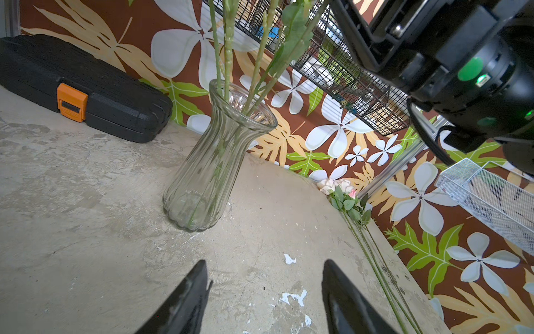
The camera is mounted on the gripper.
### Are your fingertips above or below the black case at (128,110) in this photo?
below

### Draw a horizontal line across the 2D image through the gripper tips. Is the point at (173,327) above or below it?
below

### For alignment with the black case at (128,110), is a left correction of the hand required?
yes

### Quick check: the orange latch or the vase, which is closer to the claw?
the vase

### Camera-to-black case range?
34.0 centimeters

